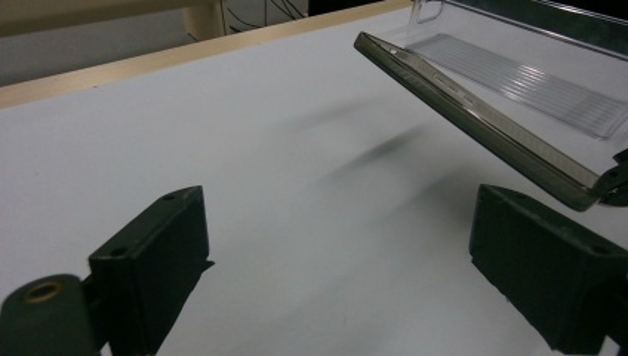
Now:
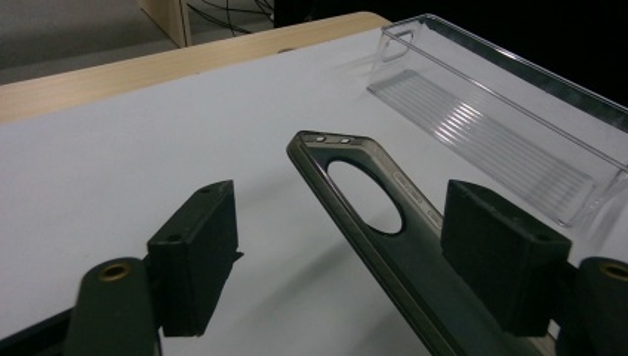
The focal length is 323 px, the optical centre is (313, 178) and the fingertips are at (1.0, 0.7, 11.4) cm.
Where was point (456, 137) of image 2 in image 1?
[491, 78]
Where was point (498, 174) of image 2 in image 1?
[532, 104]
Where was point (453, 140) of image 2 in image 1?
[488, 80]
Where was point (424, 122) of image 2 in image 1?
[459, 69]
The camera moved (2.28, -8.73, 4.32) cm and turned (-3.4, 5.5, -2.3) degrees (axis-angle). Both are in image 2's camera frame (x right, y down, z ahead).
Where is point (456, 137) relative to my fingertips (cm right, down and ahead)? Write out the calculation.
In image 1: (491, 78)
Lens distortion: small
Without the rotation = (491, 78) rotated by (3.4, -5.5, 2.3) degrees = (459, 68)
Disparity in y = 68 - 137 = -69 px
Pixels from centre = 68 - 178 = -110 px
Depth = (focal length · move down - pixels from centre · move ahead) / disparity = (323 · (-8.73) - (-110) · 4.32) / (-69) = (-2819.79 - (-475.2)) / (-69) = -2344.59 / (-69) = 34.0 cm
Right of the camera = (x - centre x) · depth / focal length = (456 - 313) · 34.0 / 323 = 15.1 cm
Down from the camera = (y - centre y) · depth / focal length = (137 - 178) · 34.0 / 323 = -4.3 cm
Offset = (right, down, depth) - fingertips = (15.1, -4.3, 34.0) - (1.0, 0.7, 11.4) = (14.1, -5.0, 22.6) cm
Between the fingers? no
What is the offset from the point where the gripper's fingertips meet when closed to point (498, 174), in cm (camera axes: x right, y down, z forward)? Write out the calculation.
In image 1: (532, 104)
Lens distortion: small
Without the rotation = (532, 104) rotated by (3.4, -5.5, 2.3) degrees = (495, 96)
Disparity in y = 96 - 174 = -78 px
Pixels from centre = 96 - 178 = -82 px
Depth = (focal length · move down - pixels from centre · move ahead) / disparity = (323 · (-8.73) - (-82) · 4.32) / (-78) = (-2819.79 - (-354.24)) / (-78) = -2465.55 / (-78) = 31.6 cm
Right of the camera = (x - centre x) · depth / focal length = (498 - 313) · 31.6 / 323 = 18.1 cm
Down from the camera = (y - centre y) · depth / focal length = (174 - 178) · 31.6 / 323 = -0.4 cm
Offset = (right, down, depth) - fingertips = (18.1, -0.4, 31.6) - (1.0, 0.7, 11.4) = (17.1, -1.1, 20.2) cm
Between the fingers? no
